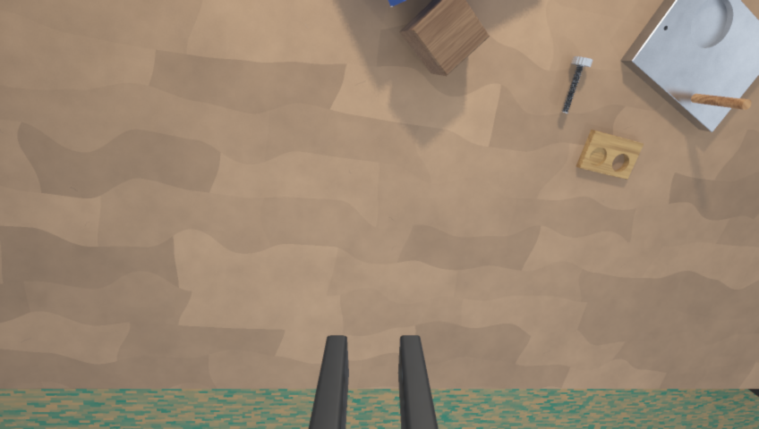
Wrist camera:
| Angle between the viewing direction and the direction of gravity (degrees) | 24 |
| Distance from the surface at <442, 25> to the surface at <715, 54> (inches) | 12.5 |
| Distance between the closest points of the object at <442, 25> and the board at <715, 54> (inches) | 6.8 |
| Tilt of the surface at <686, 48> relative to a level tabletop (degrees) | 0 |
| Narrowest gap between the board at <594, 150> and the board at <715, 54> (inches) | 2.0 |
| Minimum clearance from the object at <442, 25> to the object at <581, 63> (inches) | 4.4 |
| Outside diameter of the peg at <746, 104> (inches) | 0.4 |
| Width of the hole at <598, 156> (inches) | 0.9 |
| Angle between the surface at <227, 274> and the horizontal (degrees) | 0 |
